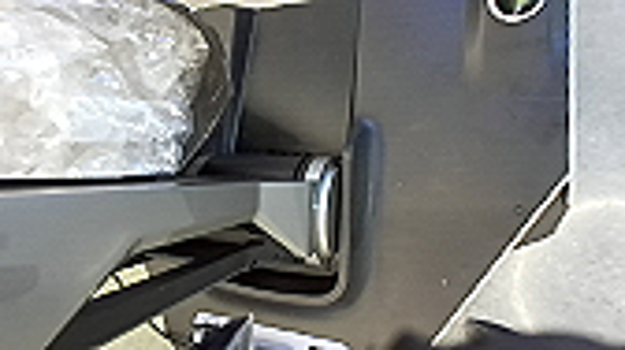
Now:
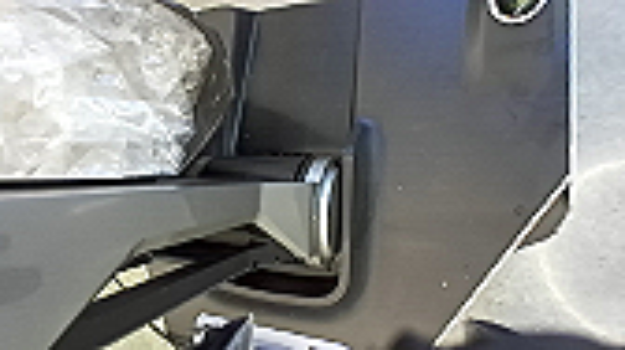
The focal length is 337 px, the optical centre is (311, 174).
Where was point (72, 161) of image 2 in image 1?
[70, 161]
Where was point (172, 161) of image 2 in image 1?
[172, 161]
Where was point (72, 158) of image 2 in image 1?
[71, 157]
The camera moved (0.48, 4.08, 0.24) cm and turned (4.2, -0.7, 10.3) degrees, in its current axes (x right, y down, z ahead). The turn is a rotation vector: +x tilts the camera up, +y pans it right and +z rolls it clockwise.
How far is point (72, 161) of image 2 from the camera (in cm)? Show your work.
Match in image 1: (70, 161)
Lens distortion: small
Corrected for the turn = (70, 161) rotated by (-4.2, 0.7, -10.3) degrees = (79, 228)
Shift in y = 228 − 161 = 67 px
Pixels from centre = 228 − 174 = 54 px
Depth = (focal length × move down − pixels from centre × move ahead) / shift = (337 × 4.08 − 54 × 0.24) / 67 = (1374.96 − 12.96) / 67 = 1362 / 67 = 20.3 cm
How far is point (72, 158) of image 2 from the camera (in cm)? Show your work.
Match in image 1: (71, 157)
Lens distortion: small
Corrected for the turn = (71, 157) rotated by (-4.2, 0.7, -10.3) degrees = (79, 224)
Shift in y = 224 − 158 = 66 px
Pixels from centre = 224 − 174 = 50 px
Depth = (focal length × move down − pixels from centre × move ahead) / shift = (337 × 4.08 − 50 × 0.24) / 66 = (1374.96 − 12) / 66 = 1362.96 / 66 = 20.7 cm
